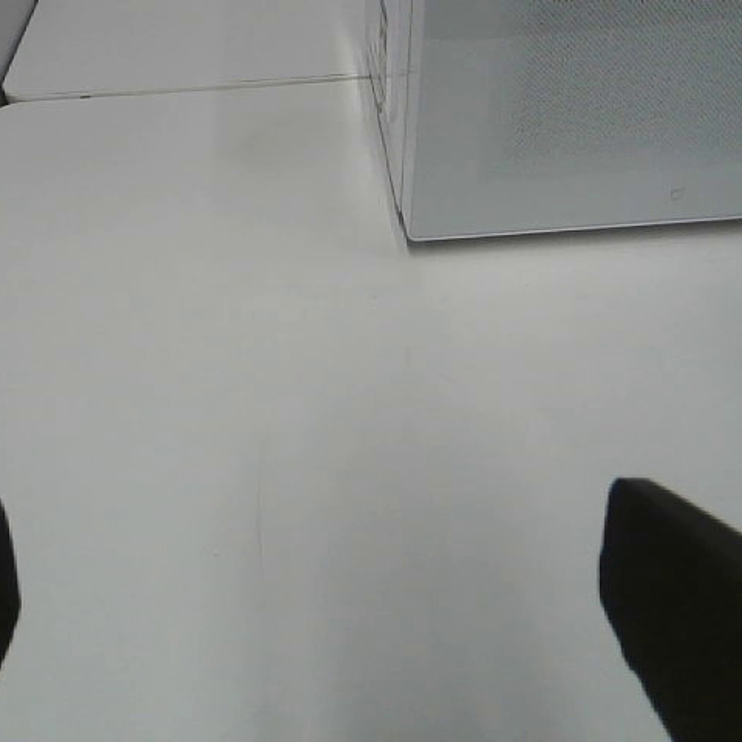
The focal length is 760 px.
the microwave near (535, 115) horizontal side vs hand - Right
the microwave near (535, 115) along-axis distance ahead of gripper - 39 cm
